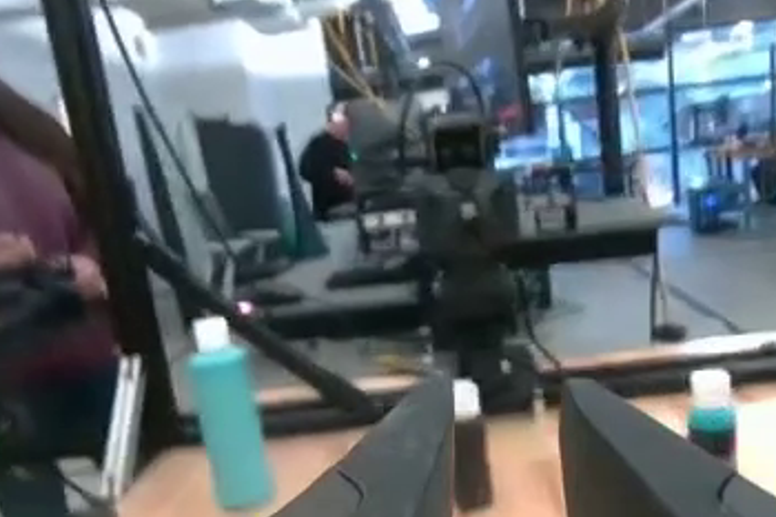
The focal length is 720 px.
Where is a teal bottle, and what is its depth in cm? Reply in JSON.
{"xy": [220, 378], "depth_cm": 58.6}
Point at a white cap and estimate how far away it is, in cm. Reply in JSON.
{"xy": [211, 327], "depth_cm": 60.9}
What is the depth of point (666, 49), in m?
5.186
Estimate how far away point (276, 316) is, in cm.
115.8
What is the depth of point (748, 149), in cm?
524.5
